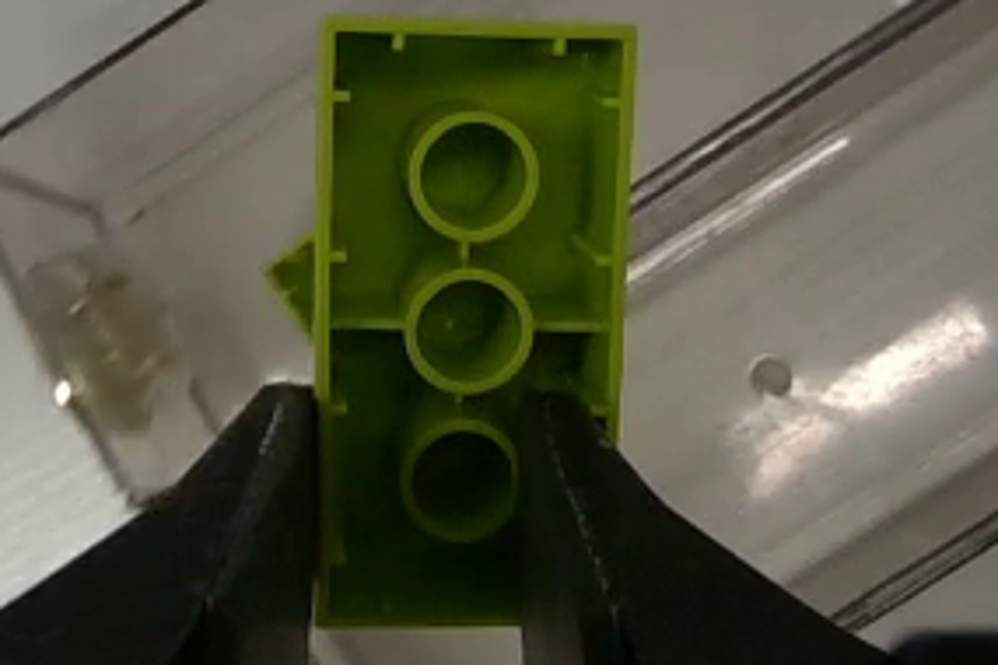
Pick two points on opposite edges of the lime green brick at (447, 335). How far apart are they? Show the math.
Actual span ≈ 6.2 cm
Endpoints: (436, 621), (460, 23)
Span in pixels = √((460 − 436)² + (621 − 23)²) = 598 px
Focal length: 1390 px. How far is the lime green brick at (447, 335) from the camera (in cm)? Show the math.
Distance from the camera = focal length × actual span ÷ span in pixels = 1390 × 6.2 ÷ 598 = 14.4 cm
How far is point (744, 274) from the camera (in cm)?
29.8
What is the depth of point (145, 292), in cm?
29.4
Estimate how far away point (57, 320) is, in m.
0.26
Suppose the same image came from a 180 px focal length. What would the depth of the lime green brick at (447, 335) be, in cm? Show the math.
Distance from the camera = focal length × actual span ÷ span in pixels = 180 × 6.2 ÷ 598 = 1.9 cm
